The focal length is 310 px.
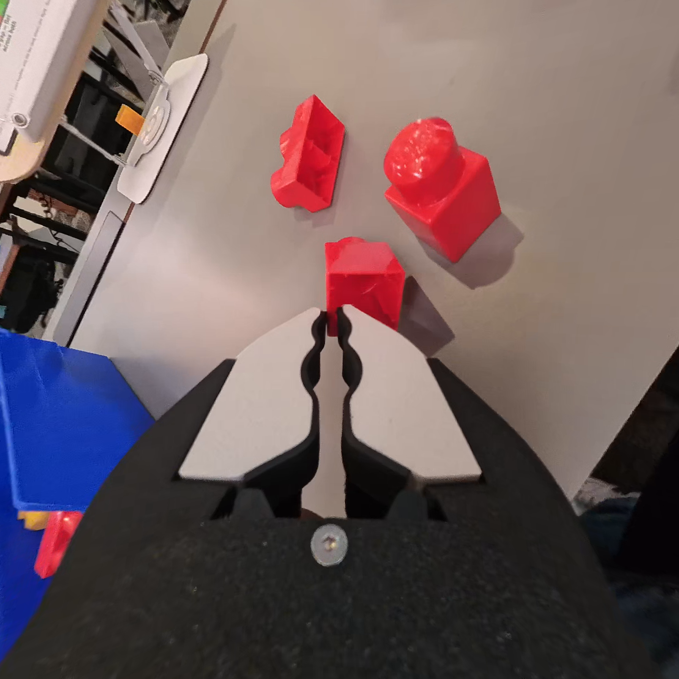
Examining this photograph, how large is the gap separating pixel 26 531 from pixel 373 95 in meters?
0.537

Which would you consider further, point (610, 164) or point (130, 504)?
point (610, 164)

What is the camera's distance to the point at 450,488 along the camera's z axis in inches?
2.45

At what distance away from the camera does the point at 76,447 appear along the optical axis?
0.194m

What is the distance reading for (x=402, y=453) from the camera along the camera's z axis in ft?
0.224

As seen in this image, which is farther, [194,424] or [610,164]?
[610,164]

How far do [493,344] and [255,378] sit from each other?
4.09 inches

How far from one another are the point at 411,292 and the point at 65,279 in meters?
3.537

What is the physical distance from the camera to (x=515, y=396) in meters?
0.127

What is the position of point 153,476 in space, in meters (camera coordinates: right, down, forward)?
(-0.038, 0.028, 0.063)

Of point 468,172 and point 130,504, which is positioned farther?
point 468,172

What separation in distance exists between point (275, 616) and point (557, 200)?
0.552ft

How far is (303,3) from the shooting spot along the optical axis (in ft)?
0.957

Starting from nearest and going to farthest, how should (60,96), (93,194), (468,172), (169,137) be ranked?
1. (468,172)
2. (60,96)
3. (169,137)
4. (93,194)

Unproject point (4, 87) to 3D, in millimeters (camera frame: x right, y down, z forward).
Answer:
(-342, -257, 300)

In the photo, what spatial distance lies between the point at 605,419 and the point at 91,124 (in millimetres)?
2013

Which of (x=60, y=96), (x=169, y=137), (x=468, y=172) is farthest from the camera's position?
(x=169, y=137)

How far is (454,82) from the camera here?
0.174 metres

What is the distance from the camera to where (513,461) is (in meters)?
0.067

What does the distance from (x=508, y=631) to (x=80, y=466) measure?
0.226 meters

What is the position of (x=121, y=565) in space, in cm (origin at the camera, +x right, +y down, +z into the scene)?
(-3.6, 3.7, 5.0)

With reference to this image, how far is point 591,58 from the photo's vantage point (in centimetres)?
13.5

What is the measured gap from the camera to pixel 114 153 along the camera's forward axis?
1.489 meters
